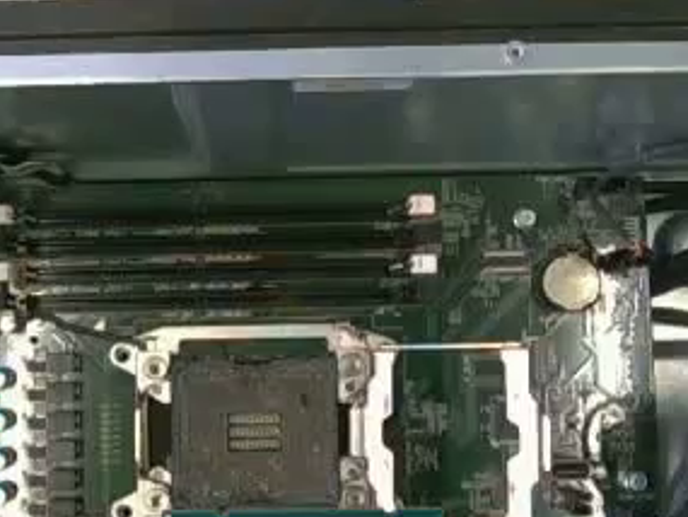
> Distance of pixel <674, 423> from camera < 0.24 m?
no
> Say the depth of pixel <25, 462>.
approximately 0.329 m
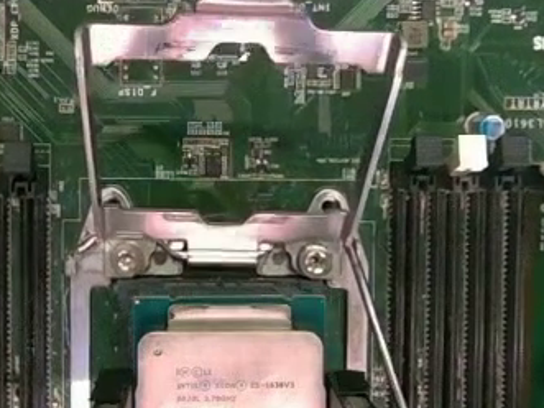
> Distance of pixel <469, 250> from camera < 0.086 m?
no
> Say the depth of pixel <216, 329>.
approximately 0.155 m
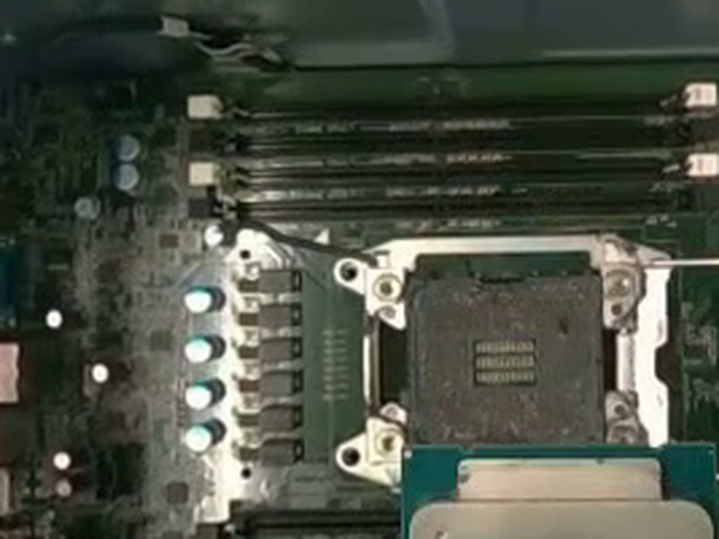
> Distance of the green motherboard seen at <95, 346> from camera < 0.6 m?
yes
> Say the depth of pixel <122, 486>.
approximately 0.340 m
